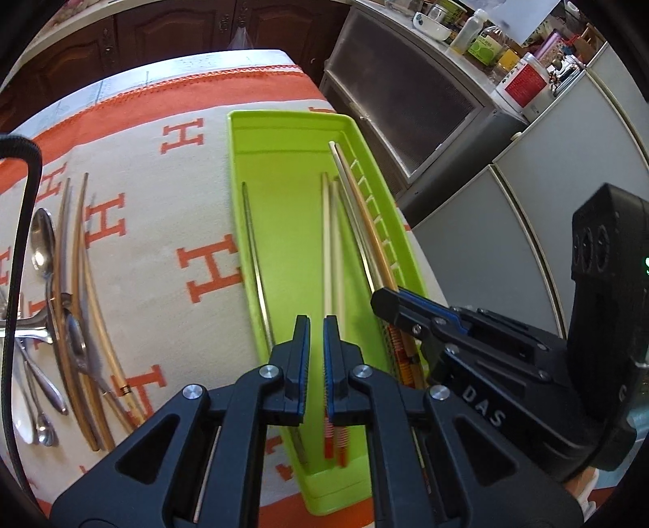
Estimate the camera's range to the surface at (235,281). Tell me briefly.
0.175 m or so.
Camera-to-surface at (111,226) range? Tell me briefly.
0.156 m.
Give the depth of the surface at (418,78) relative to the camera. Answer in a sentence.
It's roughly 0.471 m from the lens.
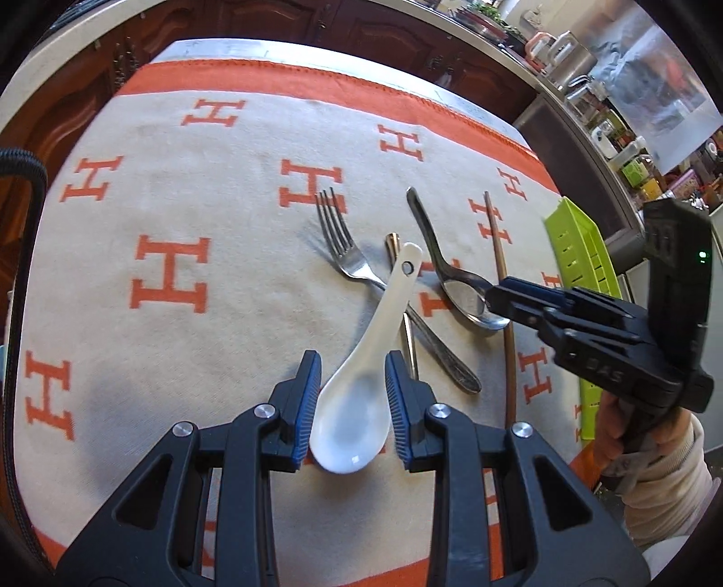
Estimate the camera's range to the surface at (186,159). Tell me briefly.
0.157 m or so.
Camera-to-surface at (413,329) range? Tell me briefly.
0.167 m.
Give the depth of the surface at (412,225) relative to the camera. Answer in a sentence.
It's roughly 0.202 m from the lens.
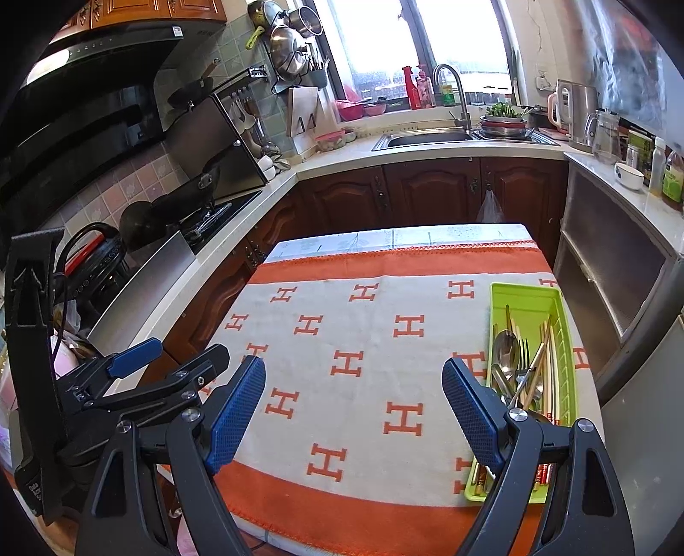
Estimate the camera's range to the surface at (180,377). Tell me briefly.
0.112 m or so.
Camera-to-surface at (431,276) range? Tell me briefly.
0.470 m.
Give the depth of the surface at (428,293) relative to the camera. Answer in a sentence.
It's roughly 0.442 m from the lens.
